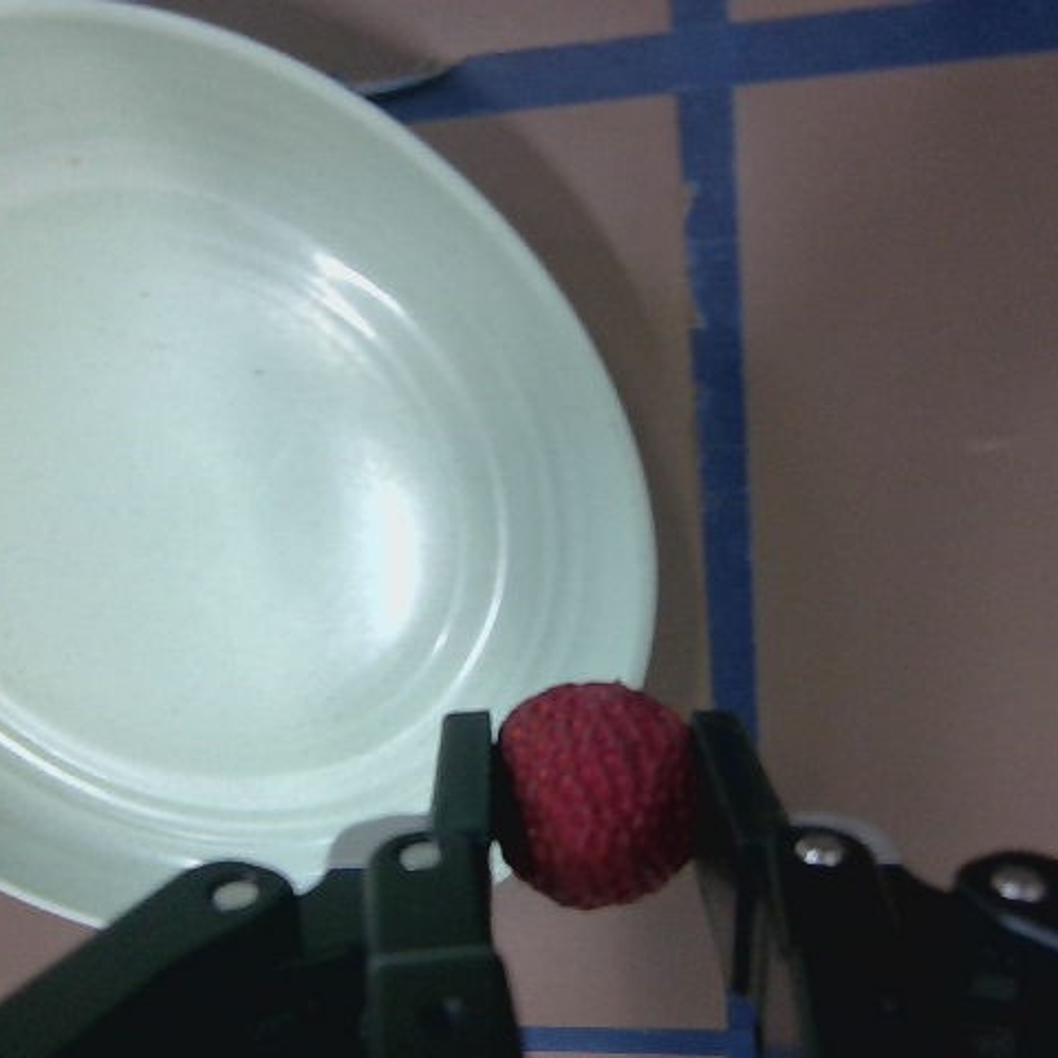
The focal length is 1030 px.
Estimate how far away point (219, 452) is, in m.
0.213
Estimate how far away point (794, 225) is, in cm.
18.6
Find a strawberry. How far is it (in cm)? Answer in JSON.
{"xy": [598, 759], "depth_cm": 14.3}
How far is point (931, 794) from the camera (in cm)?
23.4
